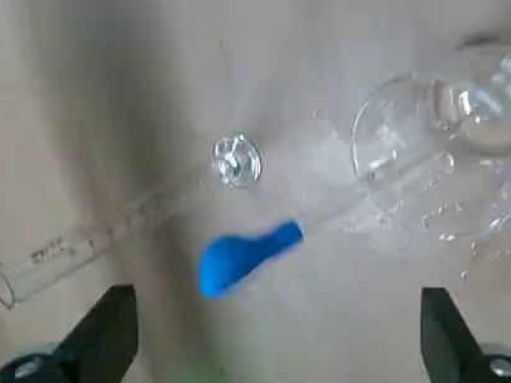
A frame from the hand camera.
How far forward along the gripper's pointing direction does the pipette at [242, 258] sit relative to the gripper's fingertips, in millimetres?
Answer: 118 mm
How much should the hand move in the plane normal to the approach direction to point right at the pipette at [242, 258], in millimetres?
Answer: Left: 30 mm and down: 37 mm
